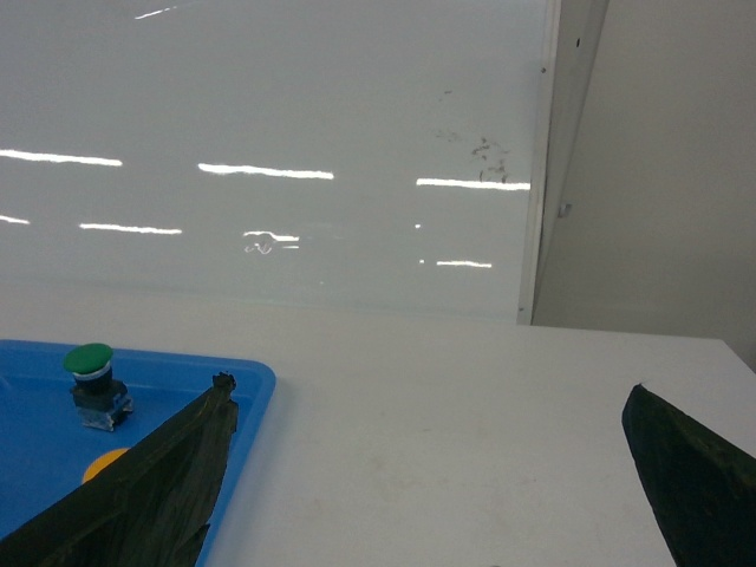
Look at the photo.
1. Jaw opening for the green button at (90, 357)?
about 3.8 cm
